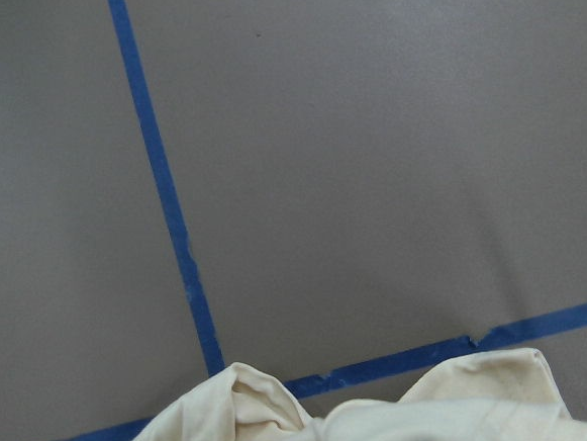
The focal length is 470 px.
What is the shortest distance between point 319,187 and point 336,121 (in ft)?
0.118

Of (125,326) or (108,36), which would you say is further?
(108,36)

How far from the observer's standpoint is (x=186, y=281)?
0.250 metres

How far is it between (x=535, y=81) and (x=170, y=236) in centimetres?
20.4

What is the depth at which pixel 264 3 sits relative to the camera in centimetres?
26.0

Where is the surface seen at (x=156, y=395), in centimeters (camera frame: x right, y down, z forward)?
(-7.3, 9.3, 24.6)

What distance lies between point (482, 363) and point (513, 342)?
23 millimetres

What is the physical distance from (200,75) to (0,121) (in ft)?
0.420

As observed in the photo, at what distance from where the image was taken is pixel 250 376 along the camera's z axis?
23.1 centimetres

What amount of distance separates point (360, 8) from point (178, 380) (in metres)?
0.220

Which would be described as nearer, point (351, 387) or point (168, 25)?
point (351, 387)

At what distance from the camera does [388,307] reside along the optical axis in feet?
0.757

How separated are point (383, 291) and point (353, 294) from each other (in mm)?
15

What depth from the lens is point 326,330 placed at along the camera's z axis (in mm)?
235

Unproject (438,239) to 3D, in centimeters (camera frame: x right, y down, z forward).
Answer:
(7.2, 0.9, 23.1)

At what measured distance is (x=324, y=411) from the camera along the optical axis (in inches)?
9.06

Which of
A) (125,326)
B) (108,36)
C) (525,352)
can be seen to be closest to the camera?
(525,352)

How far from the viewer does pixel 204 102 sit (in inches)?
10.25

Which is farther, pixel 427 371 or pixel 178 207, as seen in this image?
pixel 178 207

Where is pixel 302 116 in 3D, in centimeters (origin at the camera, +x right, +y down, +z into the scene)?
(0.5, -5.5, 25.0)

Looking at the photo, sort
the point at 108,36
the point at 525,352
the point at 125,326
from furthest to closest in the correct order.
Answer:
1. the point at 108,36
2. the point at 125,326
3. the point at 525,352

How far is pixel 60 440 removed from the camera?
0.829ft

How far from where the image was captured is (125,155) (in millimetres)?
265
